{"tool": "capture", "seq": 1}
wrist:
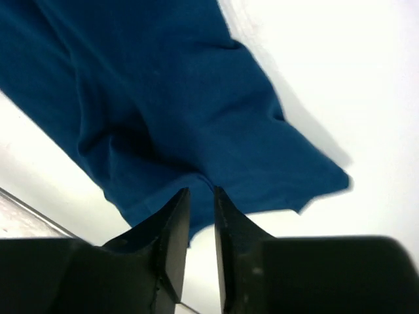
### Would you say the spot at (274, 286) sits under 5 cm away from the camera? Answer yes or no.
Yes.

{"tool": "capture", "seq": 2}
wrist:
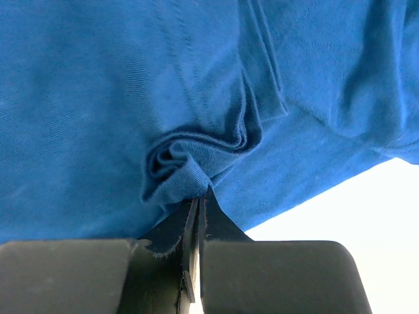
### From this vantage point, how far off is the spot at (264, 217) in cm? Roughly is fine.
17 cm.

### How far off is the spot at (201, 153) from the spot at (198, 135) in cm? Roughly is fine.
1 cm.

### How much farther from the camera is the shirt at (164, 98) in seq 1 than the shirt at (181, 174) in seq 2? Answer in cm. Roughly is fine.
7 cm.

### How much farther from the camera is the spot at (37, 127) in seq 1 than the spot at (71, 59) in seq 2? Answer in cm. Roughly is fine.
12 cm.

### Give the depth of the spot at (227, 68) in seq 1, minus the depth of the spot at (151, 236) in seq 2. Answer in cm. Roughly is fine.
11 cm.

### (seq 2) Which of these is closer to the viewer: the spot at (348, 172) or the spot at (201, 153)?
The spot at (201, 153).

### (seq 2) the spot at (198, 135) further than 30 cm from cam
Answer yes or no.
No.

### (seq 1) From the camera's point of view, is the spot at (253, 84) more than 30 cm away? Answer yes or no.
No.

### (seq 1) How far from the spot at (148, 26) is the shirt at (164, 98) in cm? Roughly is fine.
5 cm.

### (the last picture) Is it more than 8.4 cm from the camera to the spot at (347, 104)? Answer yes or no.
Yes.

